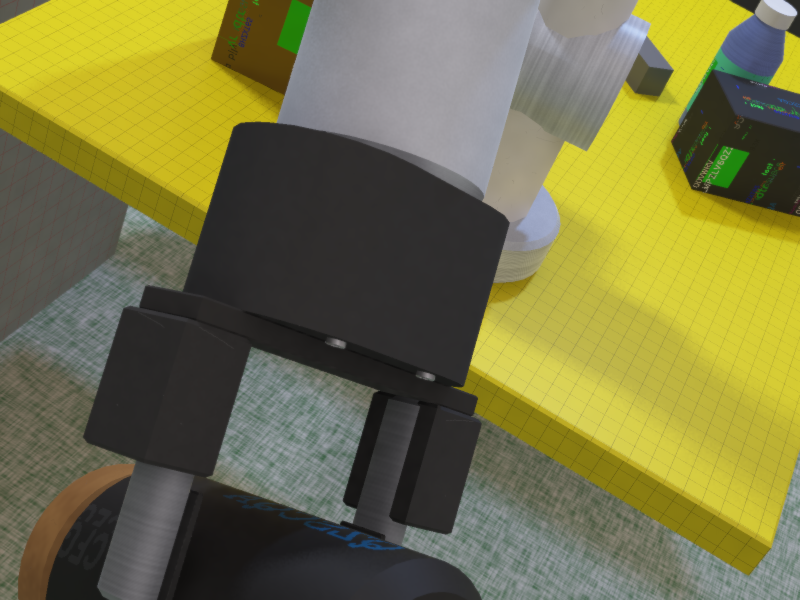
Input: Depth check: is the spot at pixel (738,35) in front of the spot at pixel (266,31) from the camera's point of view?
(A) No
(B) Yes
Output: (A) No
Input: Let me know the depth of the spot at pixel (160,290).
(A) 31.2 cm
(B) 15.8 cm
(C) 11.2 cm
(D) 22.2 cm
Output: (A) 31.2 cm
Input: Depth reading at the spot at pixel (706,76)?
(A) 59.8 cm
(B) 110.8 cm
(C) 32.3 cm
(D) 17.4 cm
Output: (B) 110.8 cm
Input: Determine whether the spot at pixel (773,56) or the spot at pixel (392,557) is closer to the camera.
(A) the spot at pixel (773,56)
(B) the spot at pixel (392,557)
Output: (B) the spot at pixel (392,557)
Input: For the log: distance between the spot at pixel (793,261) and the spot at pixel (392,557)?
(A) 39.3 cm
(B) 19.4 cm
(C) 161.0 cm
(D) 79.6 cm
Output: (D) 79.6 cm
Input: What is the distance between the camera and the spot at pixel (793,261)?
(A) 377.0 cm
(B) 53.7 cm
(C) 102.8 cm
(D) 196.8 cm
Output: (C) 102.8 cm
